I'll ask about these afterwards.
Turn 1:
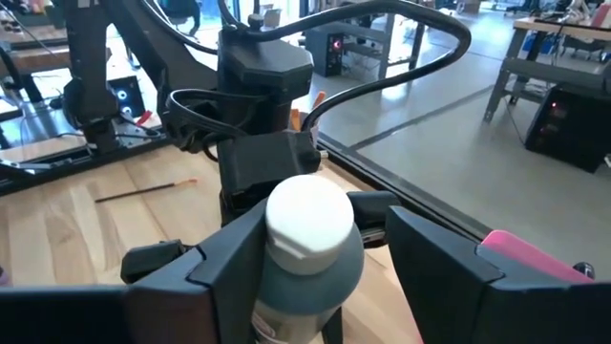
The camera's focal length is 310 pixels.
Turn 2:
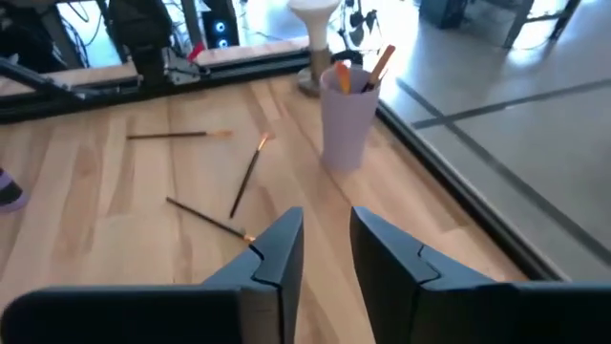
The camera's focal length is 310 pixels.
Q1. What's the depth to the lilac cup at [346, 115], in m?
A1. 0.38

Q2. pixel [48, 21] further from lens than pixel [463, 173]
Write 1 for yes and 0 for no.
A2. 0

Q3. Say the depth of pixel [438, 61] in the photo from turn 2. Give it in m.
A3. 2.62

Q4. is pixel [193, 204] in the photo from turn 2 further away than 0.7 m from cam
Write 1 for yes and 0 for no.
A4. 0

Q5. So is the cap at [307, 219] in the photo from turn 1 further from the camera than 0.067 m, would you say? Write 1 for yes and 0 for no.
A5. 1

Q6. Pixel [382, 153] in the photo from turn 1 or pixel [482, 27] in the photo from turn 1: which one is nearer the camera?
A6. pixel [382, 153] in the photo from turn 1

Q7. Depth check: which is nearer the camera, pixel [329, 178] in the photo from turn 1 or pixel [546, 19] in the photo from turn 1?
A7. pixel [329, 178] in the photo from turn 1

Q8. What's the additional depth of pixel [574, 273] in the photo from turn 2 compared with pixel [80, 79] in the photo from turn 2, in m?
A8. 0.58

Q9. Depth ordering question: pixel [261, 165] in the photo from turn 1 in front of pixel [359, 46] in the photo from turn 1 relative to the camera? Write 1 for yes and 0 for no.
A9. 1

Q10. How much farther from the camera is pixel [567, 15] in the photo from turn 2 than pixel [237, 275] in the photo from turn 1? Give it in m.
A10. 2.72

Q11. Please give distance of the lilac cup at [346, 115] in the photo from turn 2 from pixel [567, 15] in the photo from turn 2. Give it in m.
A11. 3.62

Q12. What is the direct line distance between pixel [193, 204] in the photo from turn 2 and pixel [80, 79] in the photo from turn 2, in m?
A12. 0.46

